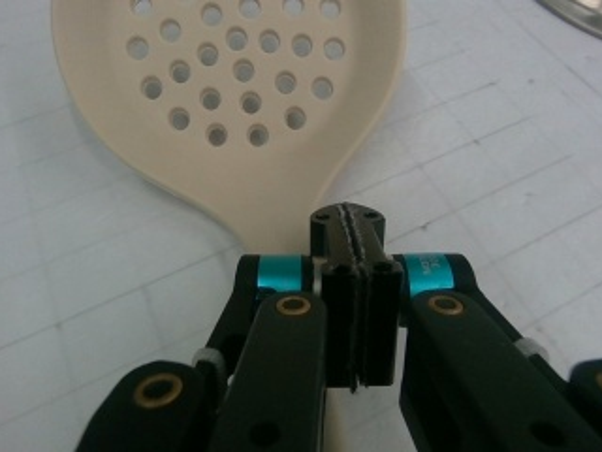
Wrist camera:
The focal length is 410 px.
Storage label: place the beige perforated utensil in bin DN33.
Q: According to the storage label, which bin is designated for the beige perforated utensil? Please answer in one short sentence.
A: The designated bin is DN33.
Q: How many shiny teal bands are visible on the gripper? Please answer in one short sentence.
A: There are two shiny teal bands visible on the gripper.
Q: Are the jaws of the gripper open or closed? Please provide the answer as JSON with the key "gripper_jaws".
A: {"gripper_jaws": "closed"}
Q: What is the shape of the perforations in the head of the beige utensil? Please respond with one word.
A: Round
Q: Report the depth value at the spot at pixel x=87, y=209.
A: 128 mm
